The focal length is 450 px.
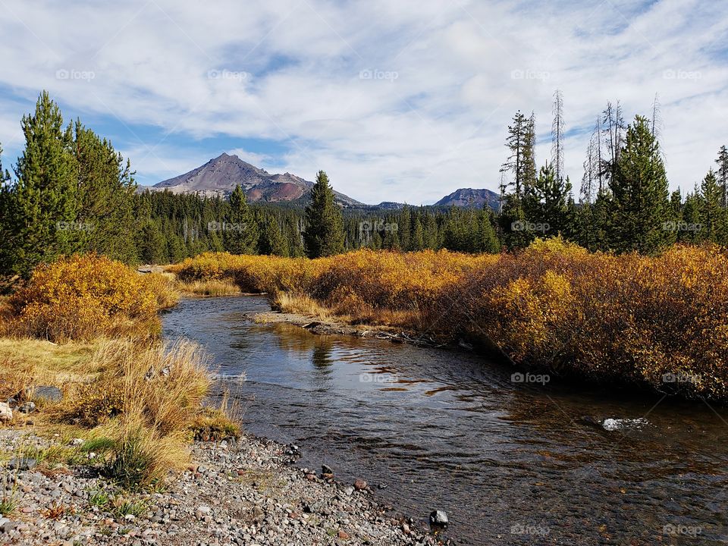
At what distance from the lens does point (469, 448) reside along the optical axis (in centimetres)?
871

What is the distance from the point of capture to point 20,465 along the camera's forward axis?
18.9ft

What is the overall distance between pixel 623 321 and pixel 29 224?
22.3 meters

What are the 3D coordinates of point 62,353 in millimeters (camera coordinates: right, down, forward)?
(-8943, 2396, 13383)

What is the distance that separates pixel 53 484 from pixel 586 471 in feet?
26.0

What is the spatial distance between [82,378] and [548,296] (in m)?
13.4

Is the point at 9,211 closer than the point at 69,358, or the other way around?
the point at 69,358

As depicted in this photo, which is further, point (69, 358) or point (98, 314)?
point (98, 314)

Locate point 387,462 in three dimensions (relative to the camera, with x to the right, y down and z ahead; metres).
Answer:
(0.43, 3.41, 8.13)

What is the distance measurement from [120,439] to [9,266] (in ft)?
56.2

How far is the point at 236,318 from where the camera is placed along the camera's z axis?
27094mm

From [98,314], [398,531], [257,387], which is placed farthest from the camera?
[98,314]

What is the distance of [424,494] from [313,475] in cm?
185

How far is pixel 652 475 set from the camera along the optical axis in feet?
24.8

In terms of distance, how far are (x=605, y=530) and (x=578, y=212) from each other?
40.7 m

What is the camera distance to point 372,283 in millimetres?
26078

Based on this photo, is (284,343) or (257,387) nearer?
(257,387)

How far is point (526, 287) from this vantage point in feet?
52.1

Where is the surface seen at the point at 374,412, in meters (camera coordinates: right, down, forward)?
(0.26, 3.34, 10.78)

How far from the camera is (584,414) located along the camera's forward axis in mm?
10547

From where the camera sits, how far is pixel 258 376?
14.1m

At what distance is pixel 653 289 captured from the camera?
484 inches

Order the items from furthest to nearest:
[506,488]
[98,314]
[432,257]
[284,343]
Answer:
[432,257] > [284,343] > [98,314] > [506,488]
